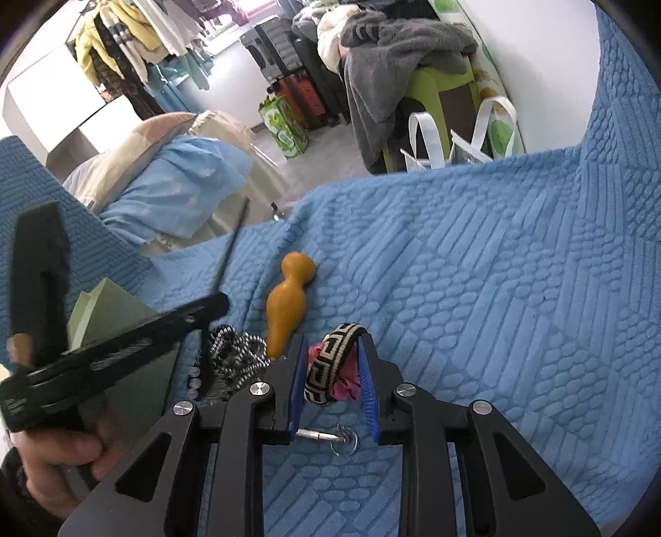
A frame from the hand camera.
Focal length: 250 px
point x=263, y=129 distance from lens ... 2.01 m
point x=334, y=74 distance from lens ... 1.03 m
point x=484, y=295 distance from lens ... 0.15 m
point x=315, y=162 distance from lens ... 1.21 m
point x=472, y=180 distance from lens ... 0.20 m
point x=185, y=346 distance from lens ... 0.24 m
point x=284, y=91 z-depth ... 1.22 m
